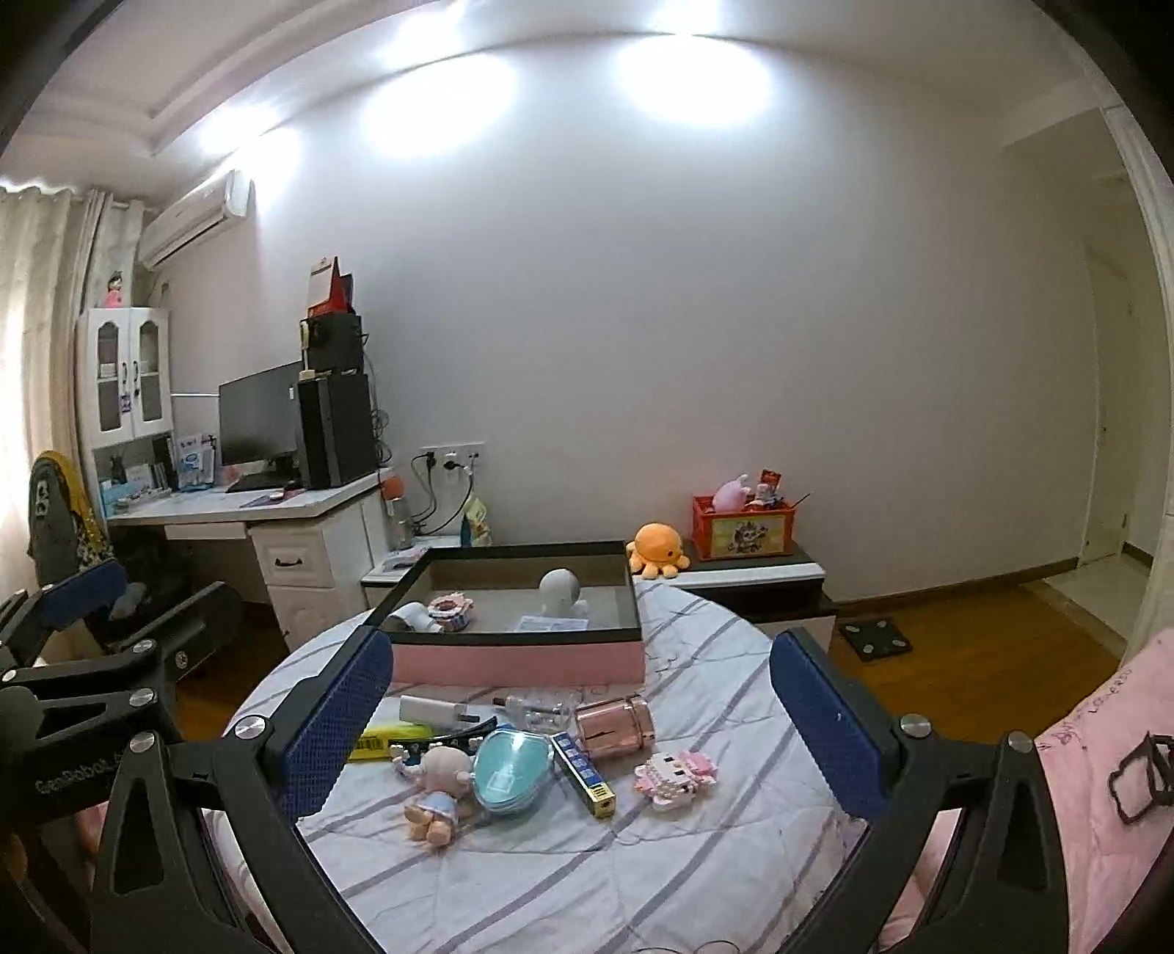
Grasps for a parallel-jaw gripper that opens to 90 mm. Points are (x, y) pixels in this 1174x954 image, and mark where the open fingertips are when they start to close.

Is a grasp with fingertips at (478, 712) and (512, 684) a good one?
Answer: No

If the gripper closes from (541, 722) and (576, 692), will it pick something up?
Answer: No

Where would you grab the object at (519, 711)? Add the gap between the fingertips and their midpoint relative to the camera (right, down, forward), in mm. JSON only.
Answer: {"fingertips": [[511, 729], [547, 697]], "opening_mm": 49, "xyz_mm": [-40, 177, 352]}

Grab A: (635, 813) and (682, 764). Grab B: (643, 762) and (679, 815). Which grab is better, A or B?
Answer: B

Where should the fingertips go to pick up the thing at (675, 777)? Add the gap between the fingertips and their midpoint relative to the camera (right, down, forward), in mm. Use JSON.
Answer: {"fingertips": [[674, 746], [684, 825]], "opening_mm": 75, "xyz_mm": [69, 192, 261]}

